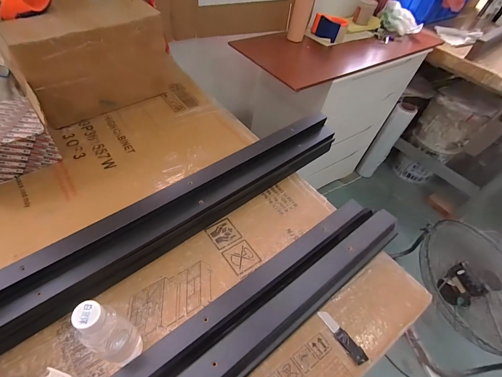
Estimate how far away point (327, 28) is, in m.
1.10
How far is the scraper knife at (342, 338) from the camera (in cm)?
49.5
